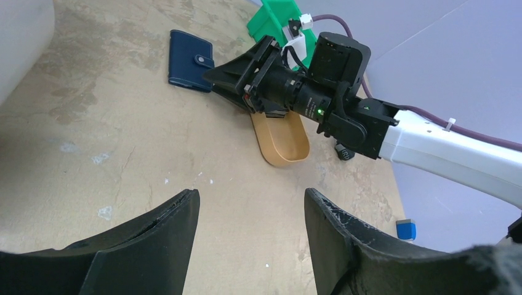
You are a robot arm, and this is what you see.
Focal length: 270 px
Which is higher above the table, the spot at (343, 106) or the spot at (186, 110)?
The spot at (343, 106).

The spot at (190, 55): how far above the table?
1.9cm.

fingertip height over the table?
25.2cm.

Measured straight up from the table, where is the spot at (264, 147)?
1.8cm.

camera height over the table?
37.2cm.

